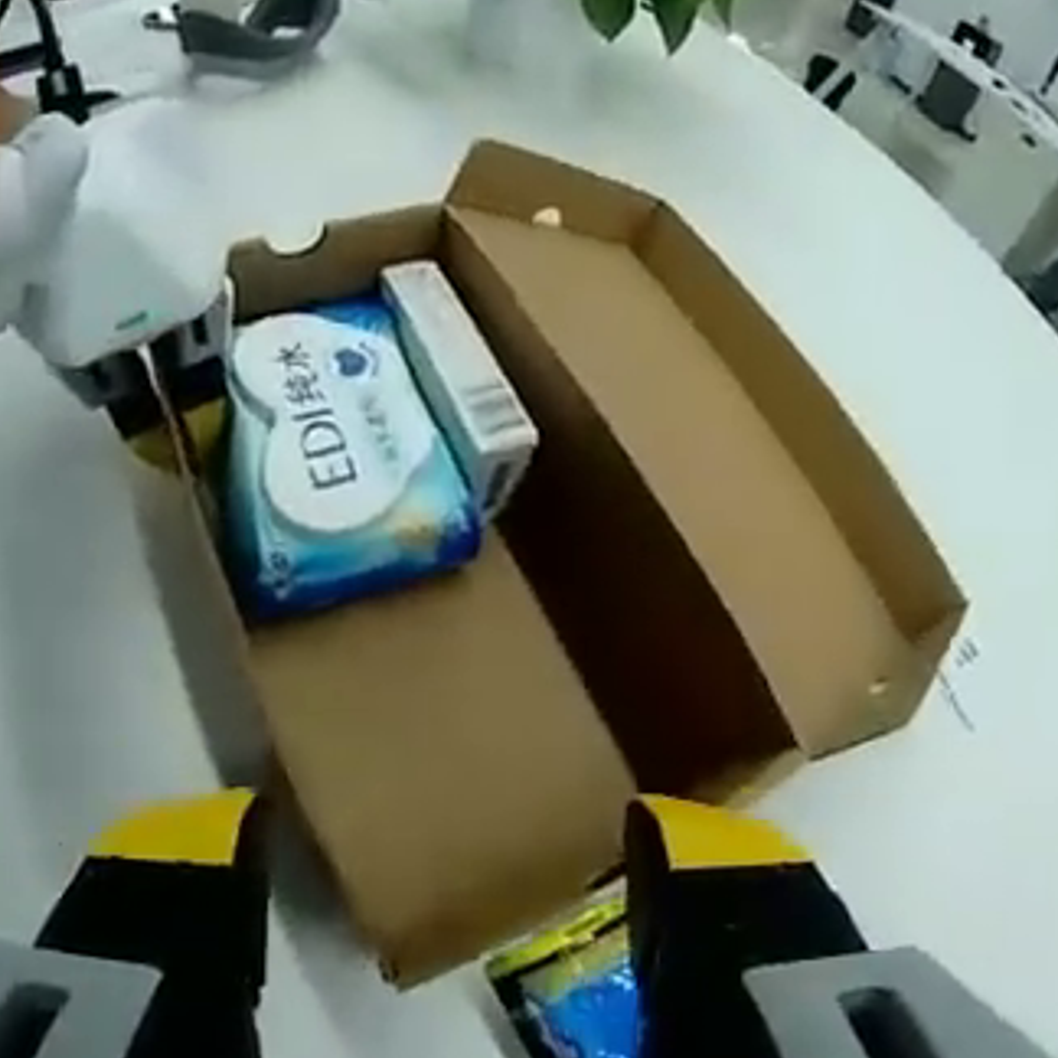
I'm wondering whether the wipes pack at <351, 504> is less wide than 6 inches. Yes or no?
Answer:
yes
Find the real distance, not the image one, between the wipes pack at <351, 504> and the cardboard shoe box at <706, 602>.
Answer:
13.7 centimeters
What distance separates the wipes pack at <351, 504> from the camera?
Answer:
26.1 centimeters
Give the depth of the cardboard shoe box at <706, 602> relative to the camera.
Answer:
23.0 centimeters
